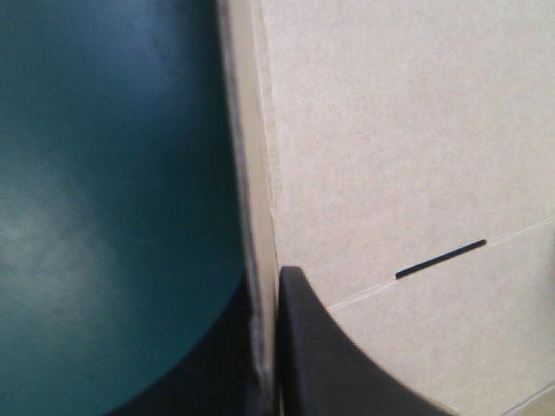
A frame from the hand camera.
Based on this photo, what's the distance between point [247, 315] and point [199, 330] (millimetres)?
143 millimetres

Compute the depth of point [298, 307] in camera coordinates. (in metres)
0.093 metres

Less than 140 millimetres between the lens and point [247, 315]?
yes

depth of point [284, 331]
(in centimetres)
9.4 centimetres

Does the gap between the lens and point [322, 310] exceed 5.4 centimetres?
yes

